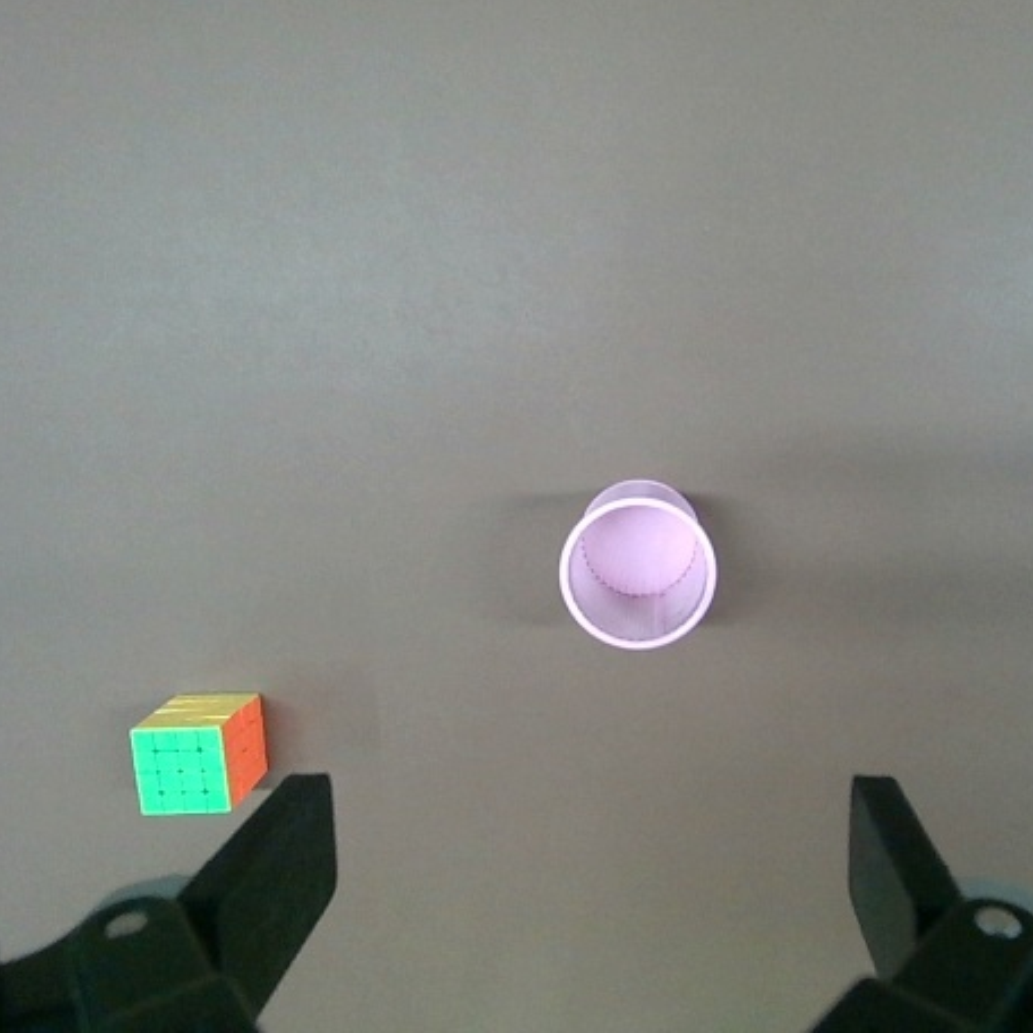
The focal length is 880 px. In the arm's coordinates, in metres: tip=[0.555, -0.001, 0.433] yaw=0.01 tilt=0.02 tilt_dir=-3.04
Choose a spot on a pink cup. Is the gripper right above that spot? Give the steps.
Pink cup: at (637, 565)
Where the gripper would land: (644, 534)
Offset right in the picture ≈ -0.005 m
Offset up in the picture ≈ -0.021 m
Picture right, in the arm's axes = (cos(yaw), sin(yaw)) = (cos(0.01), sin(0.01)) = (1.000, 0.010)
Picture up, in the arm's axes = (-sin(yaw), cos(yaw)) = (-0.010, 1.000)
Move = offset right × picture right + offset up × picture up = -0.005 × (1.000, 0.010) + (-0.021) × (-0.010, 1.000) = (-0.005, -0.021) m
Goal = tip + move = (0.555, -0.001) + (-0.005, -0.021) = (0.550, -0.022) m
Distance to move = √((-0.005)² + (-0.021)²) = 0.022 m
Lined up (within 0.02 m)? 0.022 ≥ 0.02, so no
